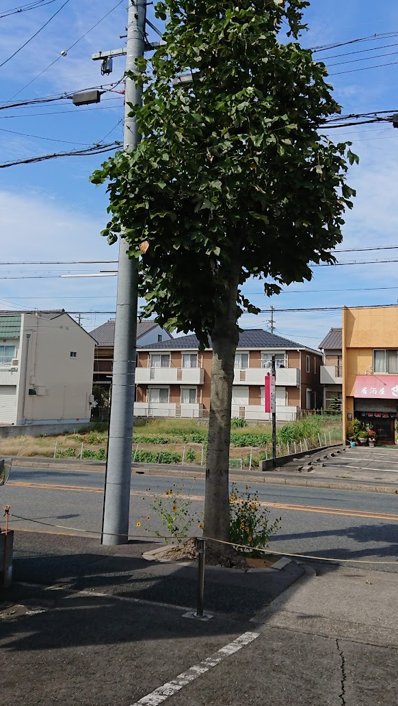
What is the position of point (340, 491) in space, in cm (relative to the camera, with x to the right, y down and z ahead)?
(426, 416, 1942)

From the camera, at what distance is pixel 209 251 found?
7959 mm

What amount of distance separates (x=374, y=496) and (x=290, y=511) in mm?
4797

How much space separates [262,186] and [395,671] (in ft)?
18.4

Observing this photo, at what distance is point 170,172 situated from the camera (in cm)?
834

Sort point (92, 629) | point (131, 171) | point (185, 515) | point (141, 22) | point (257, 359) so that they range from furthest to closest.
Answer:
point (257, 359), point (185, 515), point (141, 22), point (131, 171), point (92, 629)

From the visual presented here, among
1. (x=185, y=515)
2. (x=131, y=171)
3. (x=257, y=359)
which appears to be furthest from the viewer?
(x=257, y=359)

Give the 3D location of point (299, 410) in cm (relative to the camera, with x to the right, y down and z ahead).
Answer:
(791, 447, 5076)

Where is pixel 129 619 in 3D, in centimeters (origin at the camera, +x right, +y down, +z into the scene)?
(-73, 280, 693)

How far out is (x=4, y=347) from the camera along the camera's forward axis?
43.9 m

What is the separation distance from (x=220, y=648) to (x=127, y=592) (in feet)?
6.69

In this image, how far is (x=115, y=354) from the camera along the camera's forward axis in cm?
1061

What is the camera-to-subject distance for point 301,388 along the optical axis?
169 feet

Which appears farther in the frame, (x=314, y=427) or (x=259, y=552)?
(x=314, y=427)

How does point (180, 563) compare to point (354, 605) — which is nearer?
point (354, 605)

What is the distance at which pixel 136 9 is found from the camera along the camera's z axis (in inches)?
420

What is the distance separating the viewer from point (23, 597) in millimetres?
7679

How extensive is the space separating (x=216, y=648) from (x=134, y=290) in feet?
18.8

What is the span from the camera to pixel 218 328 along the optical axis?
30.4 feet

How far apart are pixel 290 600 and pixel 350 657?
1.75 m

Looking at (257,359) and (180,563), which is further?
(257,359)

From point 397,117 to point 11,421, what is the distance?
36.7m

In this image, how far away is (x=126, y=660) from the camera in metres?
5.80
